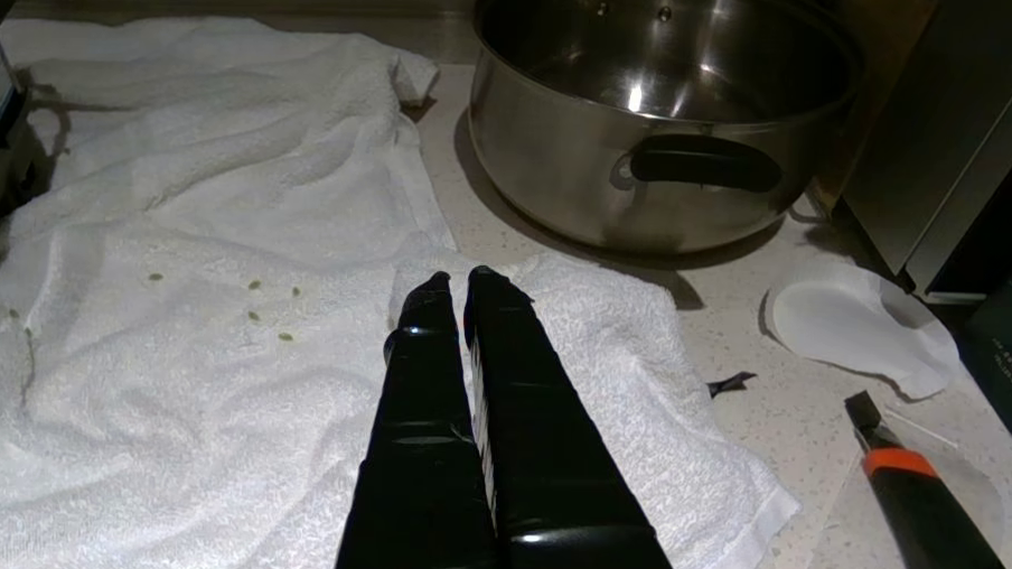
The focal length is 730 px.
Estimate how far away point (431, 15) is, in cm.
66.4
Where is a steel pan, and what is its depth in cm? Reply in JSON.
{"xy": [656, 90], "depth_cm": 56.1}
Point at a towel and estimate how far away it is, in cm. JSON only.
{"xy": [196, 370], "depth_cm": 39.1}
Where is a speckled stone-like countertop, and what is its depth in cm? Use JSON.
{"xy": [814, 550], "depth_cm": 34.5}
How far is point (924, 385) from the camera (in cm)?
41.1
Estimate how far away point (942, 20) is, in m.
0.41
